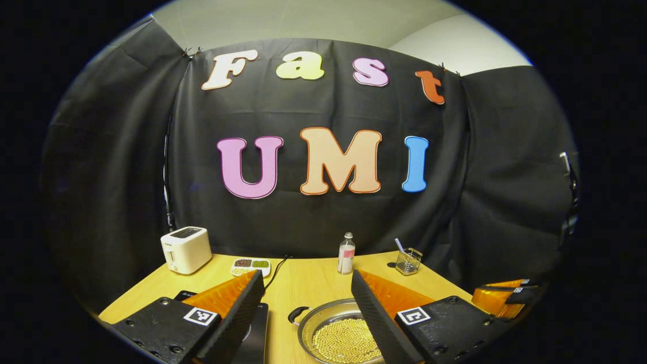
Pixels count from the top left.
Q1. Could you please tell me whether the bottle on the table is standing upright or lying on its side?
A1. The bottle is standing upright.

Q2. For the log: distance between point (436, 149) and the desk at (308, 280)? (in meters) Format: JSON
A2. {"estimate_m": 0.849}

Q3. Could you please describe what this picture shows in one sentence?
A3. A fisheye view past two gripper jaws shows a light wooden table holding a metal pan of small golden pieces, a white appliance, a bottle and a small wire basket, in front of black curtains with colourful letters spelling "Fast UMI".

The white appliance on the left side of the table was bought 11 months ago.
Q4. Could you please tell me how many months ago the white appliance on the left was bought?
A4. It was bought 11 months ago.

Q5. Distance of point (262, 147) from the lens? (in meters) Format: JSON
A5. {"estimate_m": 0.722}

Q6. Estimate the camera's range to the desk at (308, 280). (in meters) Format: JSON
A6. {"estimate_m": 0.559}

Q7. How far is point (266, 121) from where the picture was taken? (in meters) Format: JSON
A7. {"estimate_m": 0.717}

